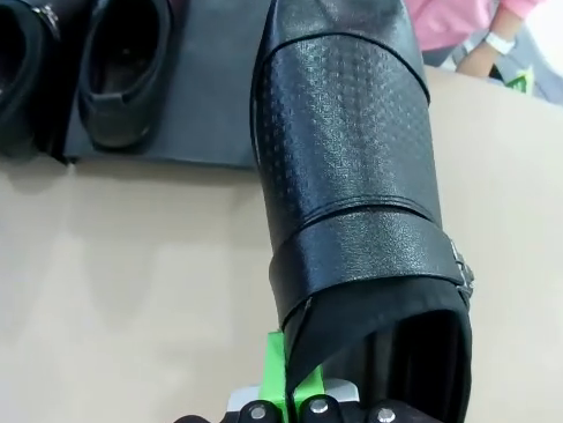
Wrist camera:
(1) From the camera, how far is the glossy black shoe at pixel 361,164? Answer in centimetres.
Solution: About 12.8 centimetres.
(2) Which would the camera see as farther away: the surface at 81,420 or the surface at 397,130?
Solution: The surface at 81,420.
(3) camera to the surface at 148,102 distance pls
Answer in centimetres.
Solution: About 33.6 centimetres.
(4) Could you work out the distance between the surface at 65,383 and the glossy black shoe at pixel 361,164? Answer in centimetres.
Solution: About 36.5 centimetres.
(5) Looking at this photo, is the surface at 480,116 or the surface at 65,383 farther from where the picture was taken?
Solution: The surface at 480,116.
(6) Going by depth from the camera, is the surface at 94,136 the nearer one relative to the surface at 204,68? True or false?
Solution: True.
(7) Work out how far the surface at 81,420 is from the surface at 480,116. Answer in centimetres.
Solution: About 66.8 centimetres.
